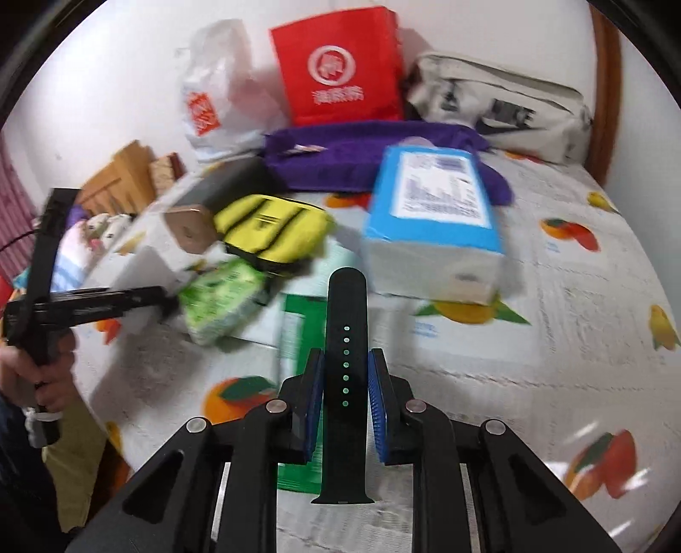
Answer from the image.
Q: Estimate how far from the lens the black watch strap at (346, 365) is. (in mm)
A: 110 millimeters
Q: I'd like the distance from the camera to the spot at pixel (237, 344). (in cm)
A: 18.4 centimeters
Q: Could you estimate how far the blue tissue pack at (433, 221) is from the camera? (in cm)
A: 15.4 centimeters
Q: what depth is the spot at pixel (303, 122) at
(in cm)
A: 47.1 centimeters
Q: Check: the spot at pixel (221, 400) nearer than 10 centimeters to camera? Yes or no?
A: no
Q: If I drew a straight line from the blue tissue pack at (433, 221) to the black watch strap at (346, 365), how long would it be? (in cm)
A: 10.3 centimeters
